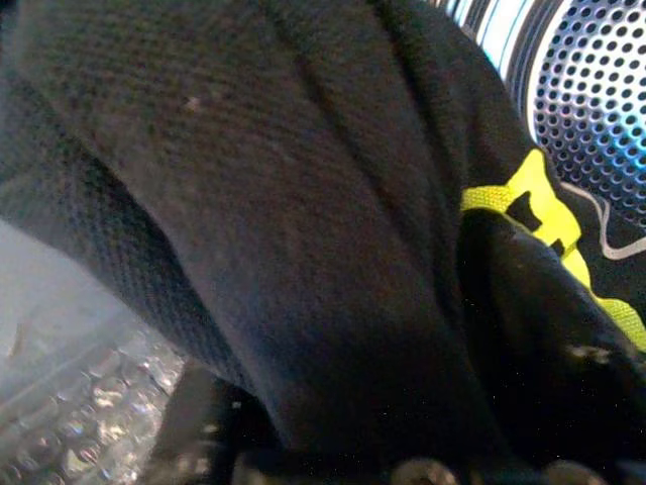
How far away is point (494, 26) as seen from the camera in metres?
0.44

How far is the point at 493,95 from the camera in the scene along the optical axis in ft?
0.32

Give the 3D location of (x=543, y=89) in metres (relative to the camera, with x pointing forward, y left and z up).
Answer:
(0.435, -0.235, 0.158)

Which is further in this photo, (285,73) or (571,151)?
(571,151)

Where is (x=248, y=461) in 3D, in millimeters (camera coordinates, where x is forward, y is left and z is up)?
(52, 9, -28)

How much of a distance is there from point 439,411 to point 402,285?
0.02 meters

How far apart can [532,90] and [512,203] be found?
16.32 inches

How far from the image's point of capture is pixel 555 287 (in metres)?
0.07

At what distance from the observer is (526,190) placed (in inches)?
4.02

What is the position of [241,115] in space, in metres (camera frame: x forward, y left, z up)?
(0.051, 0.010, 0.015)

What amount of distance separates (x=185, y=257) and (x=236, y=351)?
0.01m

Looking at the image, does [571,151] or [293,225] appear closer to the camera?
[293,225]

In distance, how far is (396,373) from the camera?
0.182 feet

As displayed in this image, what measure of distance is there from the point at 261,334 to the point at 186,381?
2.0cm

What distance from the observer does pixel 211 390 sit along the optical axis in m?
0.06

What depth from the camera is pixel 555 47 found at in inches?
16.58

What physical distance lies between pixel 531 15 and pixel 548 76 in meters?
0.06

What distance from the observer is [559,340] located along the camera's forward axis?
2.35 inches

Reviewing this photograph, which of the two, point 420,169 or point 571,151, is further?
point 571,151

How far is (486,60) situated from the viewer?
9.7cm

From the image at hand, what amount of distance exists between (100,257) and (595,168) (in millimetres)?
486
